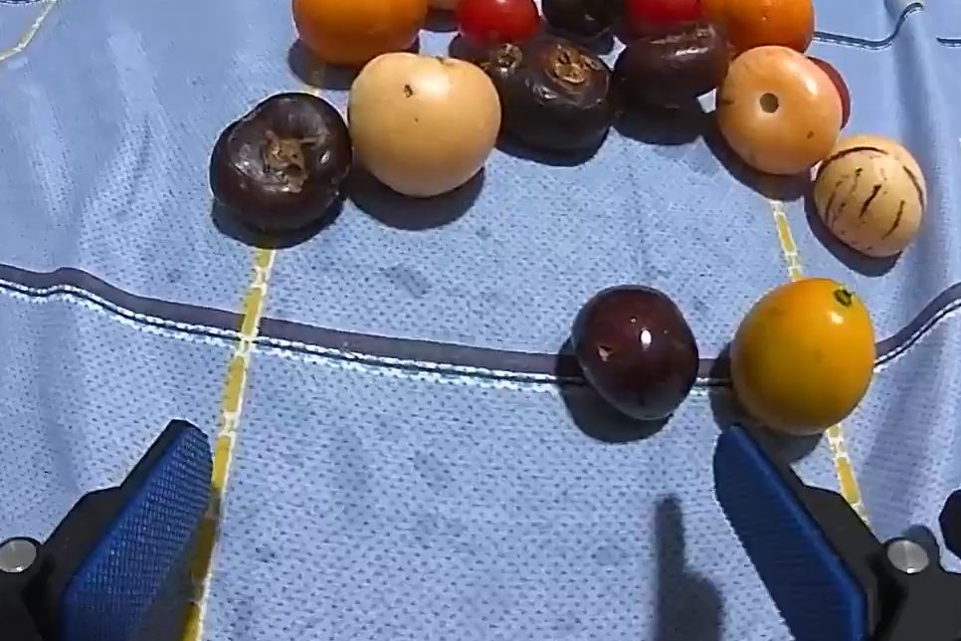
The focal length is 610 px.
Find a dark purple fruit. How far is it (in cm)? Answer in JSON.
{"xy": [632, 339], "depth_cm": 12.6}
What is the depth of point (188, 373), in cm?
14.1
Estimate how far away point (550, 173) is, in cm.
18.3
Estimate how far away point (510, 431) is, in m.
0.138
